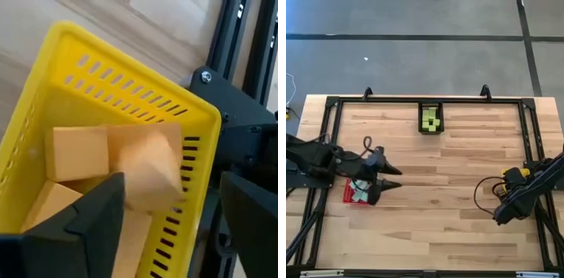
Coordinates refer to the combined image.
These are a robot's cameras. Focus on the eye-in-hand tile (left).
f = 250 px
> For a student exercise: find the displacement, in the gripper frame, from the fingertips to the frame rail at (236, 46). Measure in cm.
right: 7.3, then up: 5.6, then forward: 16.7
